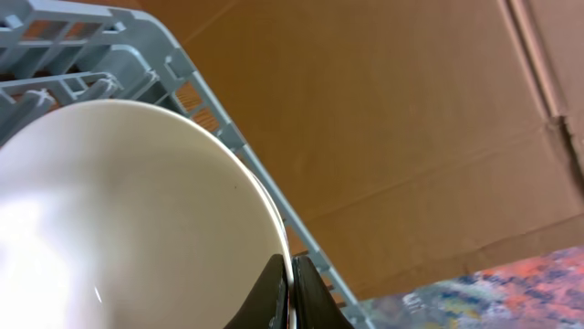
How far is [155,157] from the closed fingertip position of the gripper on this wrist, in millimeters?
78

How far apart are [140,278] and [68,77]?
235 mm

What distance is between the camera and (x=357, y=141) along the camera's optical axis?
484 millimetres

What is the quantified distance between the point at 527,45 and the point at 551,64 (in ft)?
0.14

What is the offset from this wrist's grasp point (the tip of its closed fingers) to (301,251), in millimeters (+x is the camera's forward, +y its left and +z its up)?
(286, -16, -79)

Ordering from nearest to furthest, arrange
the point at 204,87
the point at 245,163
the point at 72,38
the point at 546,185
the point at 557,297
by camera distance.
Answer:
the point at 72,38 → the point at 204,87 → the point at 245,163 → the point at 546,185 → the point at 557,297

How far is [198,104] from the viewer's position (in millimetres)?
327

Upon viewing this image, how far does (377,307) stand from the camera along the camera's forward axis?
2.008 ft

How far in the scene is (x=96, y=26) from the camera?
0.25 m

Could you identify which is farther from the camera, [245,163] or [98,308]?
[245,163]

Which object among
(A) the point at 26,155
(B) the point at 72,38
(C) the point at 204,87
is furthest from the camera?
(C) the point at 204,87

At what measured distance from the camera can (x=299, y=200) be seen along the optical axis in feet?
1.80

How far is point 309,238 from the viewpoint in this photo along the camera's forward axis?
369 mm

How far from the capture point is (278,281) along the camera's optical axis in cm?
7.4

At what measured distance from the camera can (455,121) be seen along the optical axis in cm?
44.1

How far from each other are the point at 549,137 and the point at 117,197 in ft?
1.77

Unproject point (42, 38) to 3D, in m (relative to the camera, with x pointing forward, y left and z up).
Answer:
(0.218, 0.184, 0.092)

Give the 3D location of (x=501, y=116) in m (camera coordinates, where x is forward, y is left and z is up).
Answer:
(0.426, -0.308, 0.067)

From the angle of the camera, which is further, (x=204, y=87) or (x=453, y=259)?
(x=453, y=259)

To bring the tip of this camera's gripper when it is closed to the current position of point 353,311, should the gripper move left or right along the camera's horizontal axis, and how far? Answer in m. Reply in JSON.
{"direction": "right", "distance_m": 0.086}

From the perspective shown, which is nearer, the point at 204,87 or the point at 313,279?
the point at 313,279

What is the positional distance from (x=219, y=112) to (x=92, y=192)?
0.21m

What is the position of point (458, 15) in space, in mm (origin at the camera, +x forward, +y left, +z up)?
(394, -227, 197)

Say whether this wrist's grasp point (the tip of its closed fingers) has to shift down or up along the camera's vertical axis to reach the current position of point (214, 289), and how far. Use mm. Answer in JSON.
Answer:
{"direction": "down", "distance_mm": 21}

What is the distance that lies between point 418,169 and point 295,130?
0.21m

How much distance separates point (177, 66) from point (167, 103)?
0.04 m

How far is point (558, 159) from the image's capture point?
16.93 inches
